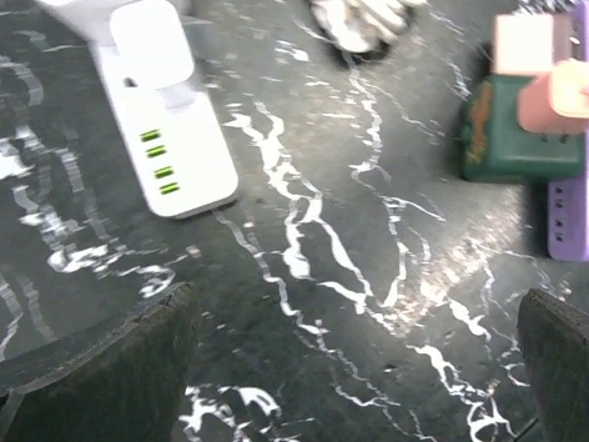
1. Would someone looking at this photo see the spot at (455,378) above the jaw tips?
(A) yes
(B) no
B
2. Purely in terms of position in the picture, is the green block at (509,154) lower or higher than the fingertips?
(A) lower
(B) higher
B
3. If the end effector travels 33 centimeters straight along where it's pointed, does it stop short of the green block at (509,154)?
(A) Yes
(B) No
B
